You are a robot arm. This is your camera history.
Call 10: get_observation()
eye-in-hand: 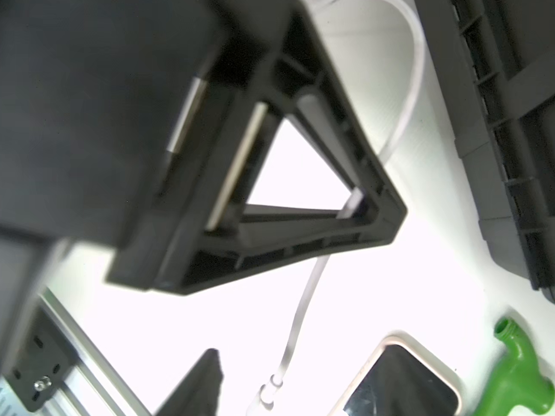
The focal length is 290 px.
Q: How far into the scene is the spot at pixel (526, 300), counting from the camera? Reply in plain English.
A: Roughly 22.9 centimetres from the viewpoint.
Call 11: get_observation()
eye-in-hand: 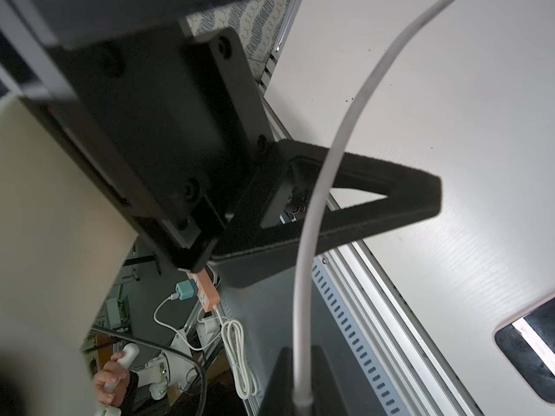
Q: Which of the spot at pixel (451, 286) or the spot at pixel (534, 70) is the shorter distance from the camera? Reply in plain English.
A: It looks like the spot at pixel (534, 70) is nearer.
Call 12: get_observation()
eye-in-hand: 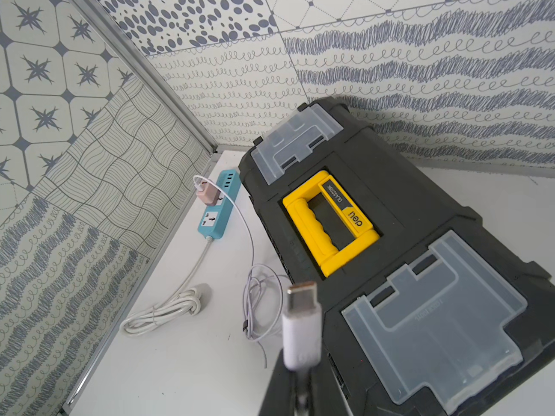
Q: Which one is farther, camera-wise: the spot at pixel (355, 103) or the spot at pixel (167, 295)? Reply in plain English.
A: The spot at pixel (167, 295) lies farther out.
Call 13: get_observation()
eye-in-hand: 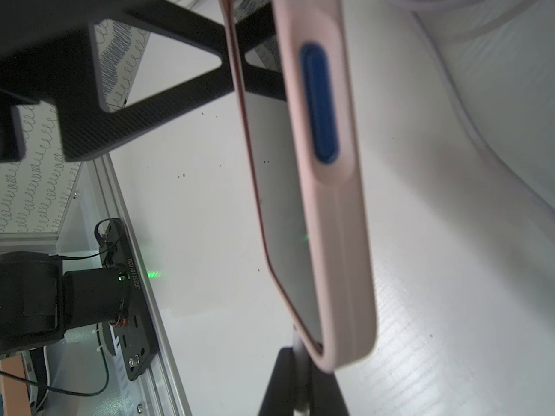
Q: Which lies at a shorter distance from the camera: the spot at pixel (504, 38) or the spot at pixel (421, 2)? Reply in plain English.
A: Looks like the spot at pixel (504, 38).
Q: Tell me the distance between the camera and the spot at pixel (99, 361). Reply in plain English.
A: 45.9 centimetres from the camera.
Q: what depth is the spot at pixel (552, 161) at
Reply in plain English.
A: 11.4 centimetres, roughly.
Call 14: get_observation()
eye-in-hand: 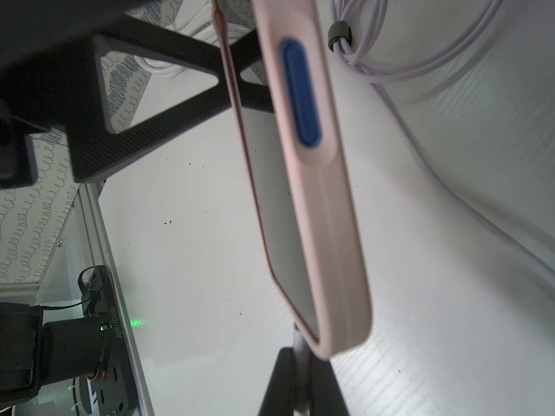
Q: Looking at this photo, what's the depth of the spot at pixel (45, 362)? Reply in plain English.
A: 33.3 centimetres.
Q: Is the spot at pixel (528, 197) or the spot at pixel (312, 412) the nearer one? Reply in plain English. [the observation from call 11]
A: It's the spot at pixel (312, 412).
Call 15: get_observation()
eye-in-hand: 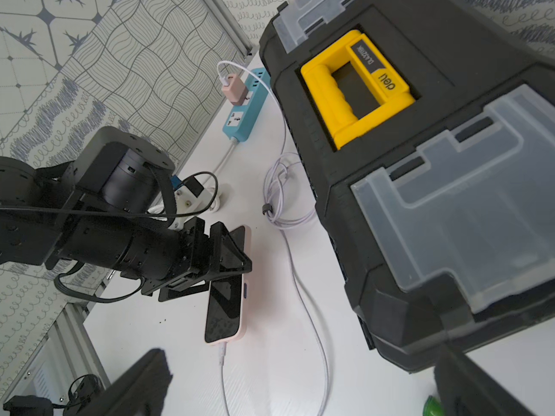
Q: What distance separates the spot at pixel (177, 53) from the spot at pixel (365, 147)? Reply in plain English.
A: My estimate is 62.8 centimetres.
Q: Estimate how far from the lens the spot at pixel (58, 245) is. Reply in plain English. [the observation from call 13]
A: I'd say 65.7 centimetres.
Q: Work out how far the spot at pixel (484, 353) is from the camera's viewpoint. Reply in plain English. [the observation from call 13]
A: It's about 12.9 centimetres away.
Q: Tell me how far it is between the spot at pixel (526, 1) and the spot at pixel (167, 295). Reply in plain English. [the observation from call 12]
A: That's roughly 71.2 centimetres.
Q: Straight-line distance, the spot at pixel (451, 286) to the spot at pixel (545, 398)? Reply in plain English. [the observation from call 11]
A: Around 12.4 centimetres, point to point.
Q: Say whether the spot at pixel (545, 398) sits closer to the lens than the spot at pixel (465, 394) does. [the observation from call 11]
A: Yes.
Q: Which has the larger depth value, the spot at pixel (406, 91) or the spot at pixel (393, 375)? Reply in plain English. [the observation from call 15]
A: the spot at pixel (393, 375)
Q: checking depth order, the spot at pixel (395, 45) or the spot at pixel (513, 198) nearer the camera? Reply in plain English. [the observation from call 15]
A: The spot at pixel (513, 198) is in front.
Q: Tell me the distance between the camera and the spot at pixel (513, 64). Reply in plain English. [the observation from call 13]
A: Looks like 12.5 centimetres.
